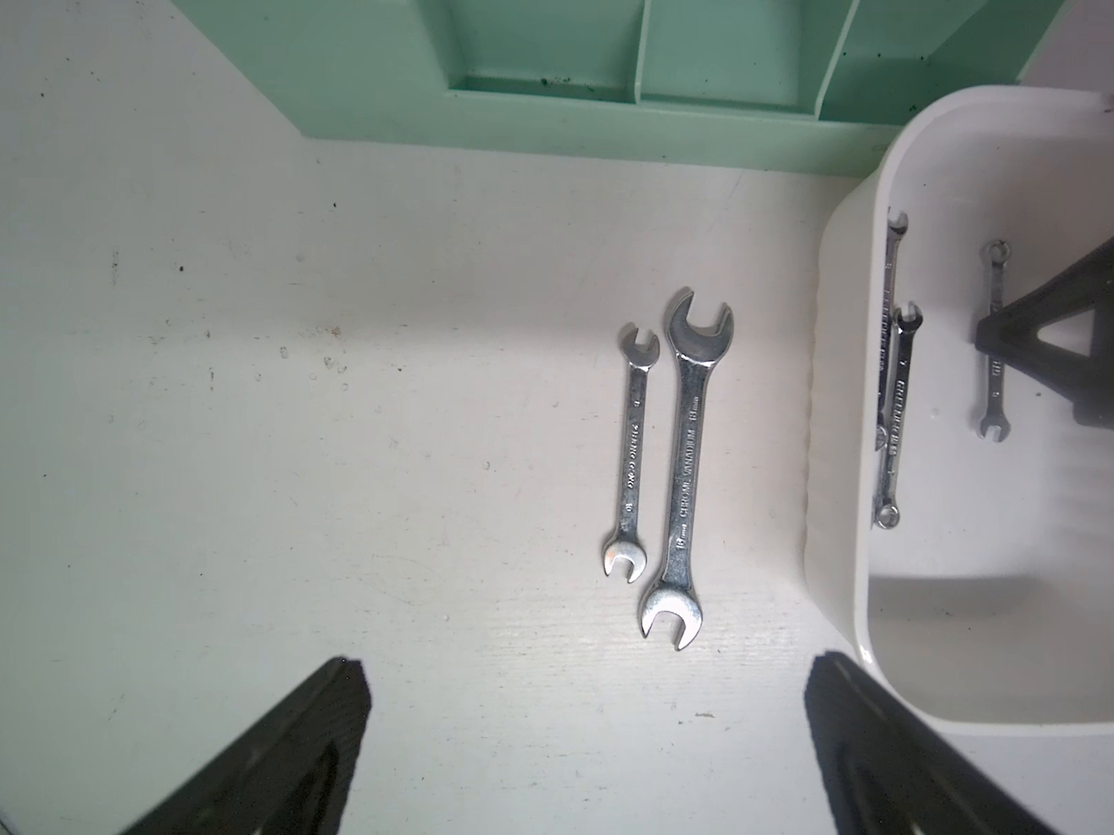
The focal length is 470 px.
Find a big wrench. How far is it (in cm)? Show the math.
Position in the image: (888, 511)
Edges: (885, 528), (911, 303)
Apparent size = √((911 − 885)² + (528 − 303)²) = 226 px
Actual size ≈ 11.4 cm
Depth = focal length × actual size ÷ apparent size = 470 × 11.4 ÷ 226 = 23.7 cm
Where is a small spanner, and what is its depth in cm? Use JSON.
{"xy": [999, 250], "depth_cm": 25.4}
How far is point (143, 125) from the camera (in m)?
0.227
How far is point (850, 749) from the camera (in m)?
0.082
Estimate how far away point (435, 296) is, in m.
0.238
